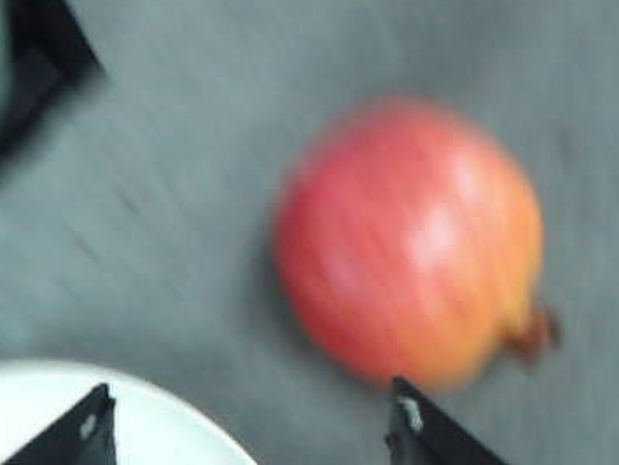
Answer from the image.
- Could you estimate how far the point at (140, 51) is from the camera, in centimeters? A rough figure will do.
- 34 cm
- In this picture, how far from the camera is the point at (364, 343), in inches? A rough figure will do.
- 9 in
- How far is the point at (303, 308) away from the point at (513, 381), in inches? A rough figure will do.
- 3 in
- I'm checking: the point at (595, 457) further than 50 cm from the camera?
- no
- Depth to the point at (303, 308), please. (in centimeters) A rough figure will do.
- 23 cm
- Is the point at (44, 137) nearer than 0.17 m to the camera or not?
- no
